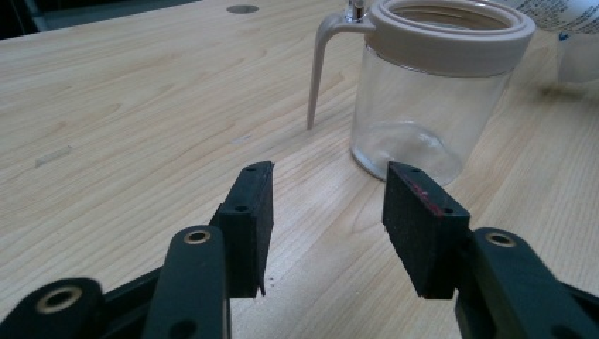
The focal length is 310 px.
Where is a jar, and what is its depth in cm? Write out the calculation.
Position in the image: (430, 99)
Edge pixels: (321, 26), (490, 116)
Span in pixels = √((490 − 321)² + (116 − 26)²) = 191 px
Real span ≈ 10.3 cm
Distance from the camera = focal length × real span ÷ span in pixels = 310 × 10.3 ÷ 191 = 16.7 cm
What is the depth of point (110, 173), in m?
0.197
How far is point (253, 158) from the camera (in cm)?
21.1
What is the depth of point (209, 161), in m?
0.207
